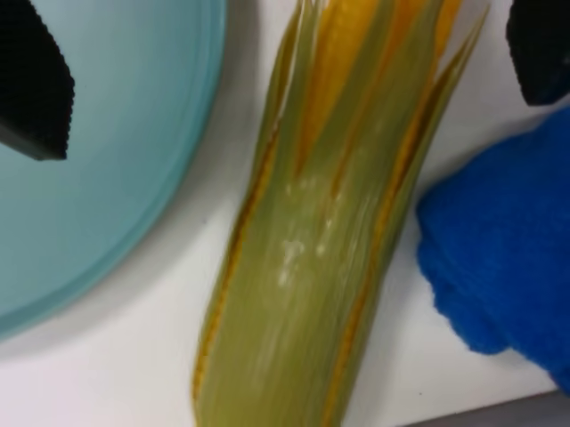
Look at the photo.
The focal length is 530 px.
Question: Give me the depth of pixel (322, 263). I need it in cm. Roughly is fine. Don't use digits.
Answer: Fourteen centimetres

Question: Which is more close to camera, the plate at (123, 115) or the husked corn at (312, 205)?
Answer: The husked corn

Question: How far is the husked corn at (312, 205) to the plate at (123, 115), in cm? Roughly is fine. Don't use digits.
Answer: Seven centimetres

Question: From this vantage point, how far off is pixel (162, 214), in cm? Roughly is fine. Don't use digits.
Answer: Nineteen centimetres

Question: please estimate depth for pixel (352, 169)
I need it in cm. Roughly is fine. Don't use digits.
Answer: Fourteen centimetres

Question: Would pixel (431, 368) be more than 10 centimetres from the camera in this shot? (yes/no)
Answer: Yes

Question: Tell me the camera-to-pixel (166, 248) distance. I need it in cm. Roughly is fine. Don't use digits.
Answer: Nineteen centimetres

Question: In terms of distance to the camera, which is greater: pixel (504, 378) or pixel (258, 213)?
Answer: Pixel (504, 378)

